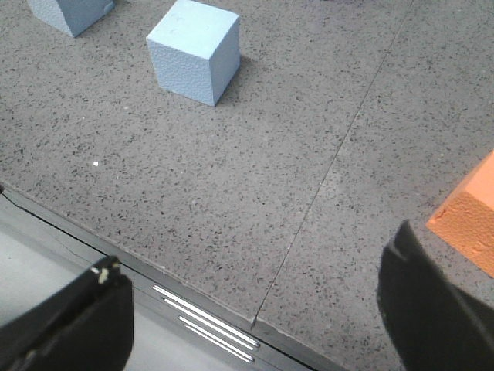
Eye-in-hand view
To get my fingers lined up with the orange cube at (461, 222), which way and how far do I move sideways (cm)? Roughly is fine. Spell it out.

right fifteen centimetres

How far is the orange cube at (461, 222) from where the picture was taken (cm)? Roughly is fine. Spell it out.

twenty-seven centimetres

